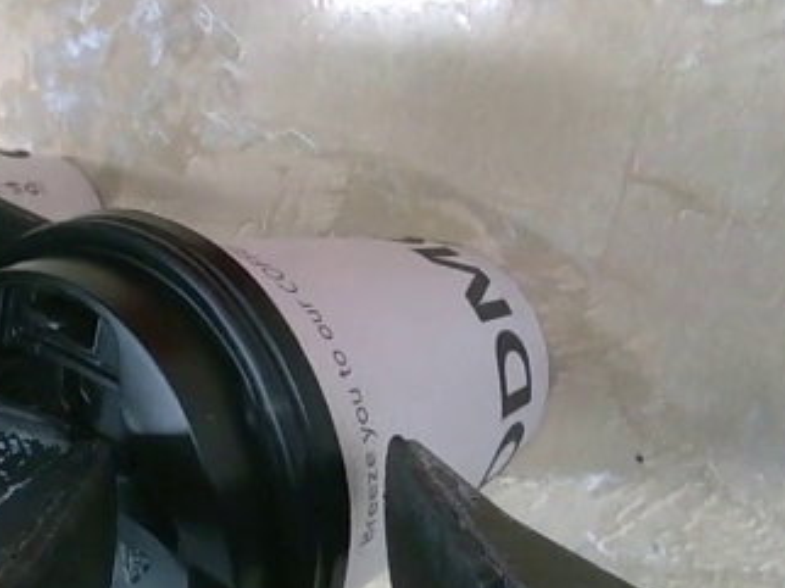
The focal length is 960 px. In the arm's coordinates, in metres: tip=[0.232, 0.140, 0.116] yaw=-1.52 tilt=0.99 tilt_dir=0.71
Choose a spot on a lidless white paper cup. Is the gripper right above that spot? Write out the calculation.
Lidless white paper cup: pixel (422, 345)
Spot straight below the gripper: (246, 457)
Offset right in the picture ≈ 0.006 m
Offset up in the picture ≈ 0.013 m
Picture right, in the arm's axes = (cos(yaw), sin(yaw)) = (cos(-1.52), sin(-1.52)) = (0.051, -0.999)
Picture up, in the arm's axes = (-sin(yaw), cos(yaw)) = (0.999, 0.051)
Move = offset right * picture right + offset up * picture up = 0.006 * (0.051, -0.999) + 0.013 * (0.999, 0.051) = (0.013, -0.005) m
Goal = tip + move = (0.232, 0.140) + (0.013, -0.005) = (0.245, 0.135) m
Length of the move = sqrt(0.013^2 + (-0.005)^2) = 0.014 m
Lined up (within 0.02 m)? 0.014 < 0.02, so yes
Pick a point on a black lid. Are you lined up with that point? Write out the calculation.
Black lid: pixel (120, 320)
Spot straight below the gripper: (246, 457)
Offset right in the picture ≈ -0.008 m
Offset up in the picture ≈ 0.022 m
Picture right, in the arm's axes = (cos(yaw), sin(yaw)) = (cos(-1.52), sin(-1.52)) = (0.051, -0.999)
Picture up, in the arm's axes = (-sin(yaw), cos(yaw)) = (0.999, 0.051)
Move = offset right * picture right + offset up * picture up = -0.008 * (0.051, -0.999) + 0.022 * (0.999, 0.051) = (0.022, 0.009) m
Goal = tip + move = (0.232, 0.140) + (0.022, 0.009) = (0.254, 0.149) m
Length of the move = sqrt(0.022^2 + 0.009^2) = 0.024 m
Lined up (within 0.02 m)? 0.024 >= 0.02, so no
